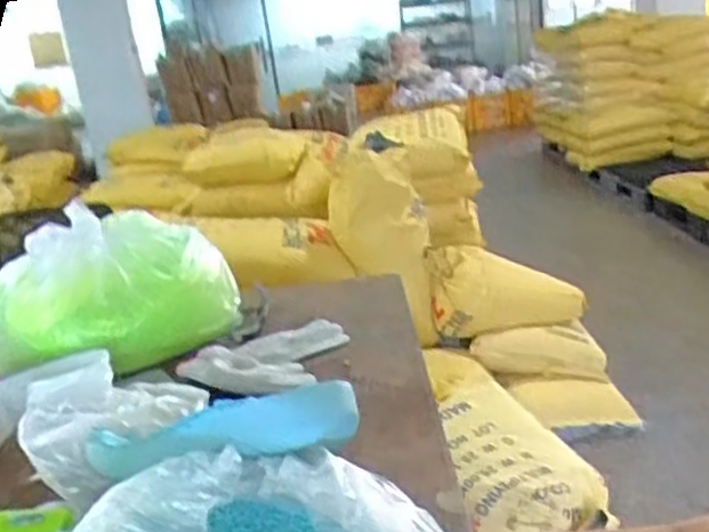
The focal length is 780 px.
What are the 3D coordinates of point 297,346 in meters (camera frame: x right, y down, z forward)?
(-0.080, 0.114, 1.103)

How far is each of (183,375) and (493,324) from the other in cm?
162.5

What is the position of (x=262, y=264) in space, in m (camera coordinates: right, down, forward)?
(-0.336, -0.006, 2.861)

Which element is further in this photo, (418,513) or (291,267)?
(291,267)

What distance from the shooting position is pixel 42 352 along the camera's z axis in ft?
3.530

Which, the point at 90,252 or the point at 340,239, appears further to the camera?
the point at 340,239

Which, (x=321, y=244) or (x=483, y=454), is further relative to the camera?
(x=321, y=244)

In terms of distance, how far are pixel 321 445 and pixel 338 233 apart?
212.0cm

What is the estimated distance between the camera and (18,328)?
1100 millimetres

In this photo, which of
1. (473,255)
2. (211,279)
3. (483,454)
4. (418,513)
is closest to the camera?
(418,513)

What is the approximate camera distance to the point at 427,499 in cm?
71.1

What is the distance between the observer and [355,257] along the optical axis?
271.4 cm

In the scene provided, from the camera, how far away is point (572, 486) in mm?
1459

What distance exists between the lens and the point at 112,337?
1080 mm

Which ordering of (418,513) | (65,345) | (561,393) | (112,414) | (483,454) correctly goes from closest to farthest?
(418,513) → (112,414) → (65,345) → (483,454) → (561,393)

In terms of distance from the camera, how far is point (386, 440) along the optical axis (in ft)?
2.705

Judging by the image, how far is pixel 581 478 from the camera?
1.486 metres

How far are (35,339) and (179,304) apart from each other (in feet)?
0.631

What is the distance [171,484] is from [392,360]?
0.410m

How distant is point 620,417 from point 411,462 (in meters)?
1.772

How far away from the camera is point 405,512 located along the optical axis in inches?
24.86

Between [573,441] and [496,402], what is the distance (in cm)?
73.2

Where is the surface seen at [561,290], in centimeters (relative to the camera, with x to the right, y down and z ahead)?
(70.0, 8.3, 259.7)
